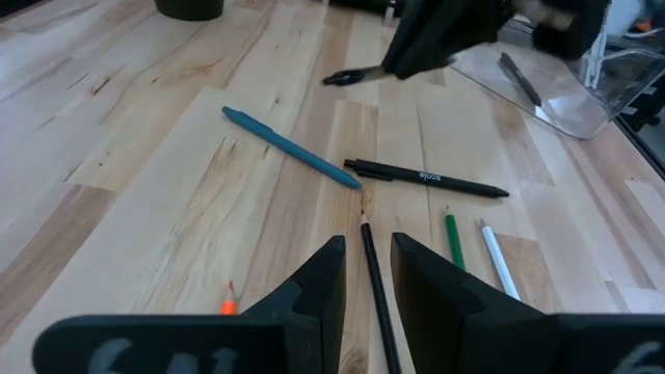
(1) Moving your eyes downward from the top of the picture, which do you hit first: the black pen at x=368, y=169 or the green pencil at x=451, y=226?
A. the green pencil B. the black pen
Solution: B
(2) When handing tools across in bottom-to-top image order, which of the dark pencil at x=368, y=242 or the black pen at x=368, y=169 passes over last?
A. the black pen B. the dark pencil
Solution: A
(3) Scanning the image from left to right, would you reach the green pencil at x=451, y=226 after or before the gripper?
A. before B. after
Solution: B
